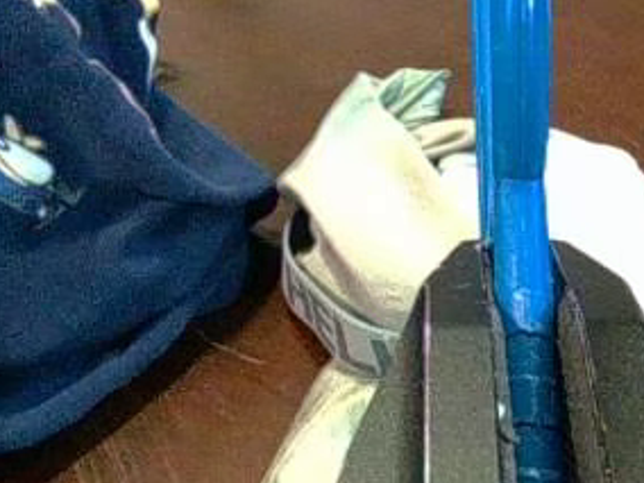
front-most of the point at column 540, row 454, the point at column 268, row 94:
the point at column 540, row 454
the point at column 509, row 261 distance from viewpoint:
96 mm
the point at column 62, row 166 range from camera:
307 mm
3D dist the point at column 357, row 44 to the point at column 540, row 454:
429 mm
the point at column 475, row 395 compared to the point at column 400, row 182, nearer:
the point at column 475, row 395
